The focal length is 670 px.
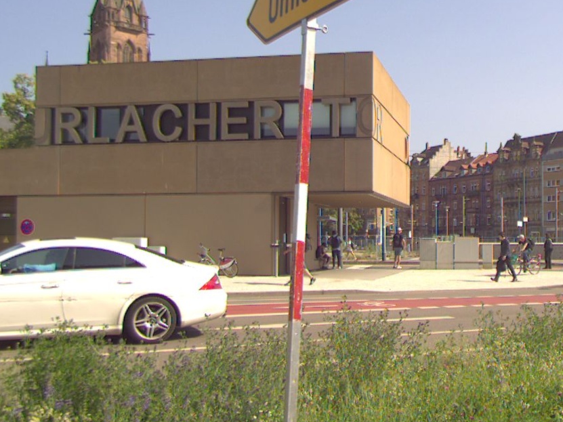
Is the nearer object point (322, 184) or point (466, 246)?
point (322, 184)

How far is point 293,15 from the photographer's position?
2.85 m

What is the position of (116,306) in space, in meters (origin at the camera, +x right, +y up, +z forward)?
(-2.16, -1.24, 9.47)

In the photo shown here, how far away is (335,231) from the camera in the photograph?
3236cm

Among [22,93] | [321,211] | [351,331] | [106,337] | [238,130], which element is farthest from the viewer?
[22,93]

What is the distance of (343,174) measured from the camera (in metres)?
23.0

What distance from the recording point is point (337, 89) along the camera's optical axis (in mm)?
23274

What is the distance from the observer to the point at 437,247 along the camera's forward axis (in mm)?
30490

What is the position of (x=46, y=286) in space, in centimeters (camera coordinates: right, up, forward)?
(-295, -94, 923)

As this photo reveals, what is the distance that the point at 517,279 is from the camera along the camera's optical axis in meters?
21.6

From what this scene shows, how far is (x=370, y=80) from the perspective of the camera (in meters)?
23.1

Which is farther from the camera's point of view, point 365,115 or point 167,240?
point 167,240

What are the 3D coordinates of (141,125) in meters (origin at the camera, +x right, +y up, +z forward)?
(-4.93, 2.96, 25.56)

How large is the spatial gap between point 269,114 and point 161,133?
408 cm

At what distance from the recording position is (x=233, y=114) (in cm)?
2443

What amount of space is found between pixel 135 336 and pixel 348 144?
575 inches

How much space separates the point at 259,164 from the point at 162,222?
4.12 metres

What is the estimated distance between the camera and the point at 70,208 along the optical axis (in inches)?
1038

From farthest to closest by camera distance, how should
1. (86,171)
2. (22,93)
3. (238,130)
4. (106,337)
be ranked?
(22,93), (86,171), (238,130), (106,337)

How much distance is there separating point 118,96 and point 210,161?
170 inches

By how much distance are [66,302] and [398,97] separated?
869 inches

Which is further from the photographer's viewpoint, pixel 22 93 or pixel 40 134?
pixel 22 93

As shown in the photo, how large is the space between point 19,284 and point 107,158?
17280 mm
